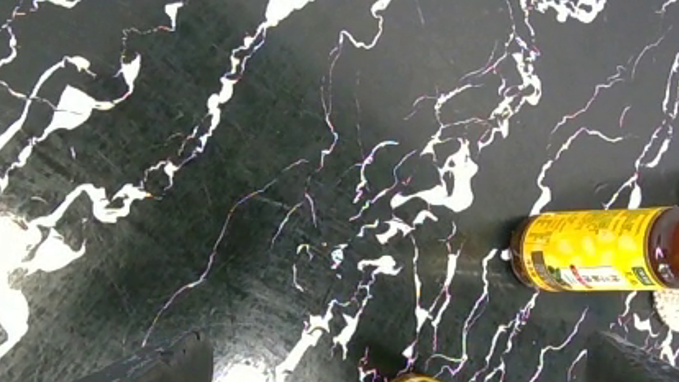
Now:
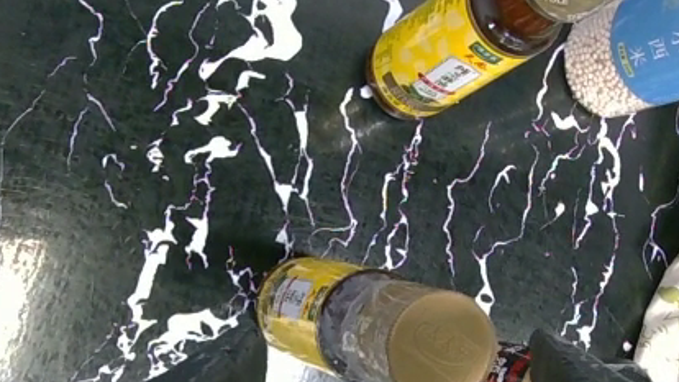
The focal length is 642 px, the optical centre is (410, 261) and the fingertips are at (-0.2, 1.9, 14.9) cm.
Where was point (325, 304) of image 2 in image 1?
out of view
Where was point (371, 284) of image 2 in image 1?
out of view
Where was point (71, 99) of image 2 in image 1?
[293, 192]
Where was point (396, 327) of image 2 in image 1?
out of view
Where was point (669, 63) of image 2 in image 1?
out of view
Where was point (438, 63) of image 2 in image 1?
[596, 266]
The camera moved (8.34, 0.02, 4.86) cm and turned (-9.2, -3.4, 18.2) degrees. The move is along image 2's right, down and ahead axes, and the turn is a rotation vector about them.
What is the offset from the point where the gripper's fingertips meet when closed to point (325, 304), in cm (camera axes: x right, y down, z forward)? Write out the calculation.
Match in image 1: out of view, so can't triangulate
Depth by eye ≈ 19.3 cm
Right of the camera = (x − centre x) × depth / focal length = (325 − 410) × 19.3 / 642 = -2.6 cm
Down from the camera = (y − centre y) × depth / focal length = (304 − 261) × 19.3 / 642 = 1.3 cm
Offset = (right, down, depth) − fingertips = (-2.6, 1.3, 19.3) − (-0.2, 1.9, 14.9) = (-2.4, -0.6, 4.4) cm
If I closed now, would that point be between the fingertips? no
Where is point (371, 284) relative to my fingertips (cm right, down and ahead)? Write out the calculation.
Match in image 1: out of view, so can't triangulate
Depth by eye ≈ 18.3 cm
Right of the camera = (x − centre x) × depth / focal length = (371 − 410) × 18.3 / 642 = -1.1 cm
Down from the camera = (y − centre y) × depth / focal length = (284 − 261) × 18.3 / 642 = 0.7 cm
Offset = (right, down, depth) − fingertips = (-1.1, 0.7, 18.3) − (-0.2, 1.9, 14.9) = (-0.9, -1.2, 3.4) cm
If I closed now, would that point be between the fingertips? no
